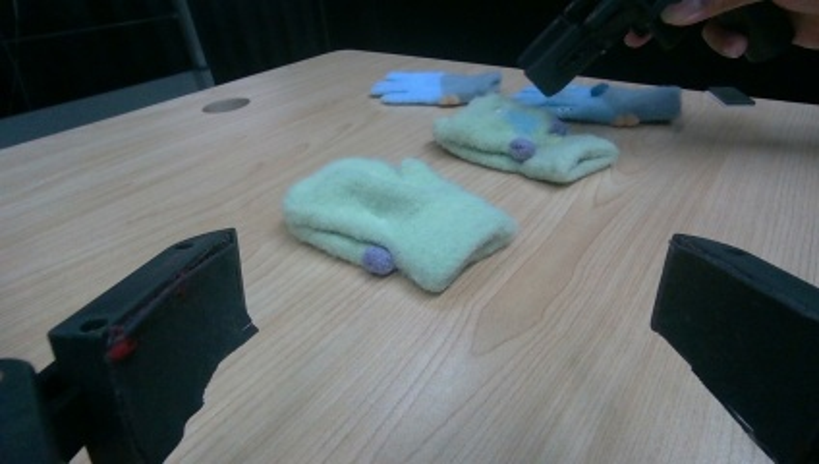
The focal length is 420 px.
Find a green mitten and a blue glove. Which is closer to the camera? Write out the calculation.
Green mitten: at (385, 215), depth ≈ 21.1 cm
Blue glove: at (431, 87), depth ≈ 41.3 cm
Depths: 21.1 < 41.3
Closer to the camera: green mitten
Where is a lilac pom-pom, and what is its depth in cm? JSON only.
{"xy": [377, 261], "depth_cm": 19.6}
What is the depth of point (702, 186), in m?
0.248
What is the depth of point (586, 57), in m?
0.251
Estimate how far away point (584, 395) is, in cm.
14.3
